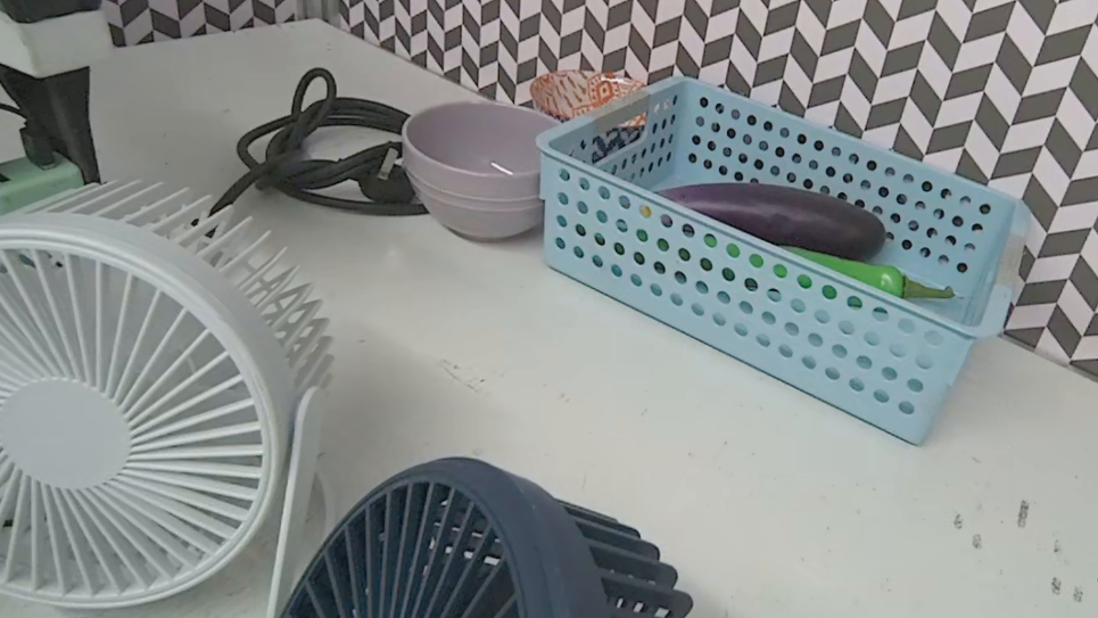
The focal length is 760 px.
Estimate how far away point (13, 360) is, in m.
0.237
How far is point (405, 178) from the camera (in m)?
0.543
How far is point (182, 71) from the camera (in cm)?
66.0
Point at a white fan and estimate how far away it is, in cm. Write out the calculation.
Pixel: (77, 368)
Opposite edges: (42, 205), (100, 607)
Apparent size = √((100 - 42)² + (607 - 205)²) = 406 px
True size ≈ 13.0 cm
Distance from the camera = focal length · true size / apparent size = 760 · 13.0 / 406 = 24.3 cm
